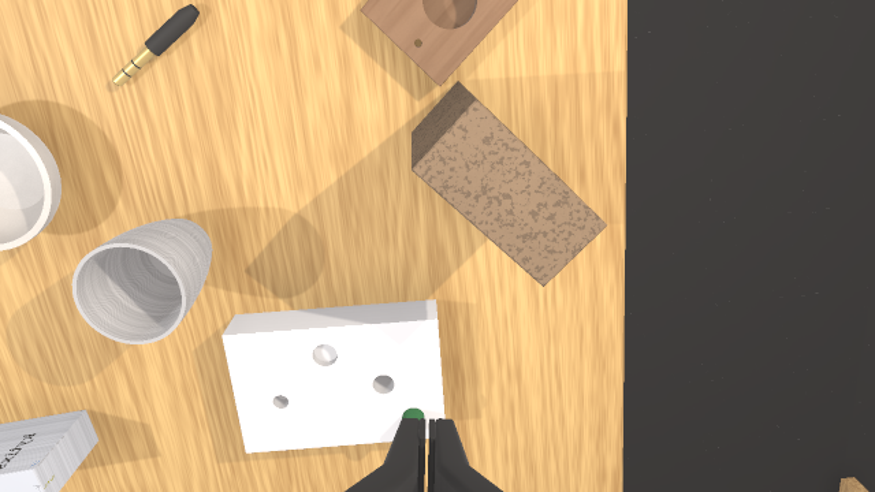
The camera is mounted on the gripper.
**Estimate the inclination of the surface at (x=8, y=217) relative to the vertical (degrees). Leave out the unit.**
44

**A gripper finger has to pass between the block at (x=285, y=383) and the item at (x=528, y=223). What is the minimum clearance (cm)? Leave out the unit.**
7.3

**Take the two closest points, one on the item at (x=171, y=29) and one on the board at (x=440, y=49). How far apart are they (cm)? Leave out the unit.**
9.1

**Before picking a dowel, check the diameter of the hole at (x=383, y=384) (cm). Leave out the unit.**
1.4

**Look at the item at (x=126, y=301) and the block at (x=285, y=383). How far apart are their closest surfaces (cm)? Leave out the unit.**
3.0

